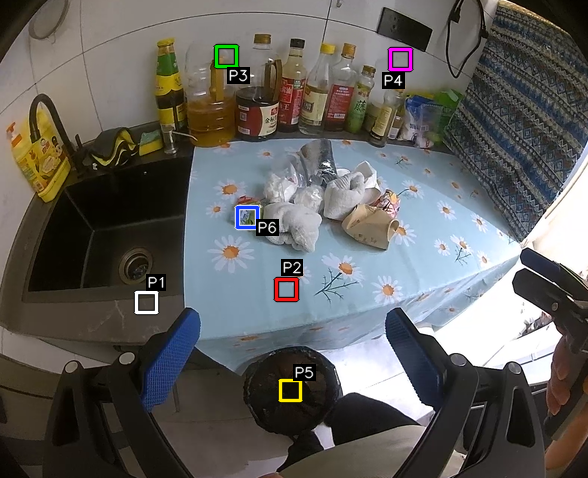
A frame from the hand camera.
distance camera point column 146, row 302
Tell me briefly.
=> 27.2 cm from the camera.
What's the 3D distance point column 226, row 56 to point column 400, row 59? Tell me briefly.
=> They're about 47.1 cm apart.
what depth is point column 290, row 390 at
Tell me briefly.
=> Estimated at 61.4 cm.
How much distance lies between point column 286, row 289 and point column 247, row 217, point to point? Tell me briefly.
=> They're about 12.3 cm apart.
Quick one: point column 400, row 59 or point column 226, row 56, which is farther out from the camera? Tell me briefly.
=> It would be point column 400, row 59.
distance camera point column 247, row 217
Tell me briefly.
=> It's about 34.9 cm away.
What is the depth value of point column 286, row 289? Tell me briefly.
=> The camera is 31.4 cm from point column 286, row 289.
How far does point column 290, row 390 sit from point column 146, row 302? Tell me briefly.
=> approx 55.1 cm
